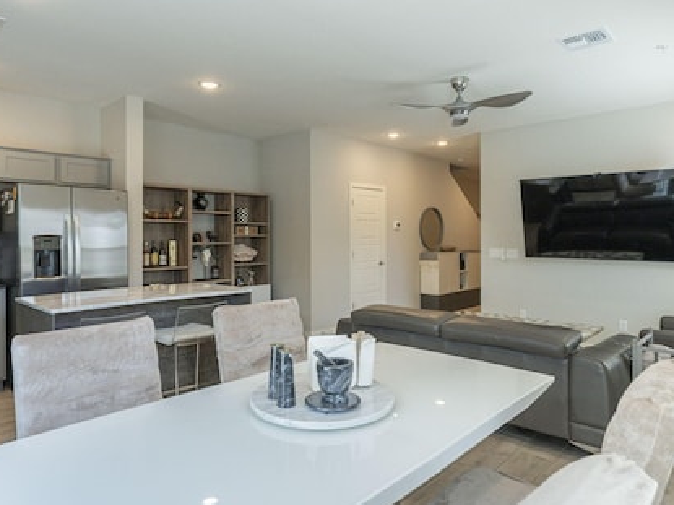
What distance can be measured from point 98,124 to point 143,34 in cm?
229

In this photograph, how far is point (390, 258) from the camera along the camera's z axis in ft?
24.8

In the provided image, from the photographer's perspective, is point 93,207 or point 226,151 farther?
point 226,151

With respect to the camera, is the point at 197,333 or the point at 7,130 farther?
the point at 7,130

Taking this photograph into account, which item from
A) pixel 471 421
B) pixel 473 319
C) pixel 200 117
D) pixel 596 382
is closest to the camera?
pixel 471 421

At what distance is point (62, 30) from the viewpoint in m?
3.34

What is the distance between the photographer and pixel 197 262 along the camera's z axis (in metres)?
6.27

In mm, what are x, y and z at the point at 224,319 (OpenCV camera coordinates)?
(-510, 299, 2252)

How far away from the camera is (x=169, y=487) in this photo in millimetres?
1091

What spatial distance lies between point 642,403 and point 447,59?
3241mm

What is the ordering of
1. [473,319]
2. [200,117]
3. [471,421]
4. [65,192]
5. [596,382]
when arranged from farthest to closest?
[200,117] → [65,192] → [473,319] → [596,382] → [471,421]

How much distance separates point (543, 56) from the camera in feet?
12.3

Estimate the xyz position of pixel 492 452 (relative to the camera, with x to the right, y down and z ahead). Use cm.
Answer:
(92, 118, 294)

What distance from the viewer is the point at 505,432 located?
3.20m

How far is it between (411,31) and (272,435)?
2.91m

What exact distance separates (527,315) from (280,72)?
418 centimetres

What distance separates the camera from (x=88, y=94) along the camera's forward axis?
16.0 ft

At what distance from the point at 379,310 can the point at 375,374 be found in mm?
1602

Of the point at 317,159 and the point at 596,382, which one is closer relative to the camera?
the point at 596,382

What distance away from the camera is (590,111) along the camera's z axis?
5383 mm

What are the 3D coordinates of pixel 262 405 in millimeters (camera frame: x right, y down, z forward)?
(-232, 471, 1545)

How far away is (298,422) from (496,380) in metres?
0.85

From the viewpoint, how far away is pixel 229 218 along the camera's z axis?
6.37m
